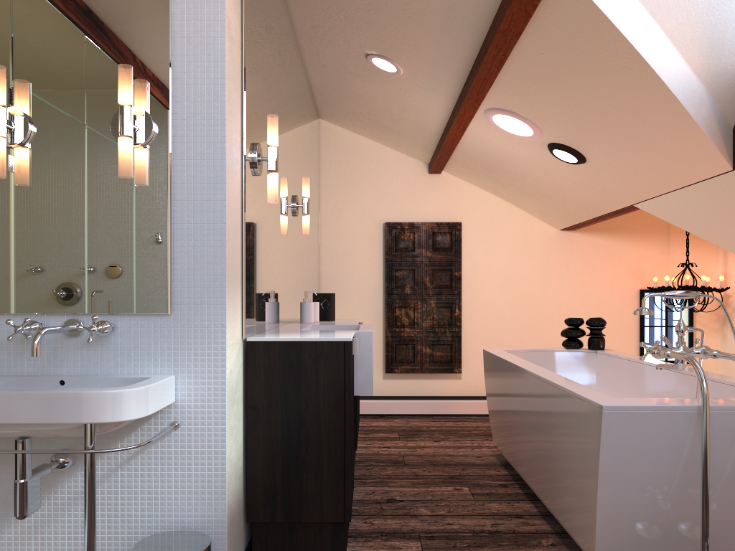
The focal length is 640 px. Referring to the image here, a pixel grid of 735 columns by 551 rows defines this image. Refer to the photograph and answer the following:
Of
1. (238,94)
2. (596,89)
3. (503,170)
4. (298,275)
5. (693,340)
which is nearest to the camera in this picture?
(238,94)

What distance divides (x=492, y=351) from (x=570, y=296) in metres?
1.88

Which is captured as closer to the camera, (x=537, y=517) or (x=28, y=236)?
(x=28, y=236)

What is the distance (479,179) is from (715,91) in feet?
8.40

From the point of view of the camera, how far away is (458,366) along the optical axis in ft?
17.6

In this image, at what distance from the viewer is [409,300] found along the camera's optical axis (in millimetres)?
5363

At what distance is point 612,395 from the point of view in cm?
369

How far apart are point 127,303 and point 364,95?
2.85m

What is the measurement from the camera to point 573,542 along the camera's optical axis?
8.47 feet

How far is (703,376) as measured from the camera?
1955 mm

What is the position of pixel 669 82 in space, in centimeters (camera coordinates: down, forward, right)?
(-86, 249, 118)

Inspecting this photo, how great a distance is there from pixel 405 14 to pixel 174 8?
1277 millimetres

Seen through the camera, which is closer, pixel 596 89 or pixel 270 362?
pixel 270 362

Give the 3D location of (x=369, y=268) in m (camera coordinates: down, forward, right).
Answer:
(-0.28, 5.42, 0.02)

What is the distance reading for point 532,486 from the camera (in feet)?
9.81

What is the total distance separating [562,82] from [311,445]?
1.96 meters

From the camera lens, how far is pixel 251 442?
2.22 meters

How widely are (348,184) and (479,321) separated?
1.62 meters

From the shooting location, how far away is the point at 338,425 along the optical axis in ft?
7.28

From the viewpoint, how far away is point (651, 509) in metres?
2.08

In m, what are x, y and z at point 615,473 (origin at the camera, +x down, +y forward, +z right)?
(0.55, 2.03, 0.79)

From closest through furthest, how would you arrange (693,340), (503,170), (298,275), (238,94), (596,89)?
1. (238,94)
2. (596,89)
3. (298,275)
4. (503,170)
5. (693,340)

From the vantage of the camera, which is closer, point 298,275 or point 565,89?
point 565,89
